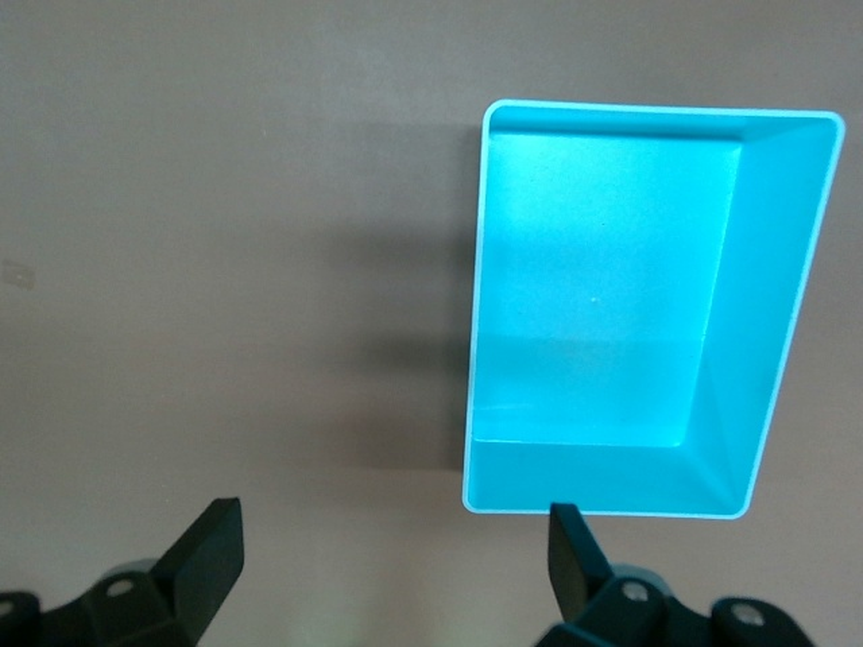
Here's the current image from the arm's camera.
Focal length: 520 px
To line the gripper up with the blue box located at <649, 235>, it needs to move 21 cm right.
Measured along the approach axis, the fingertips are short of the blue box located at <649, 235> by 32 cm.
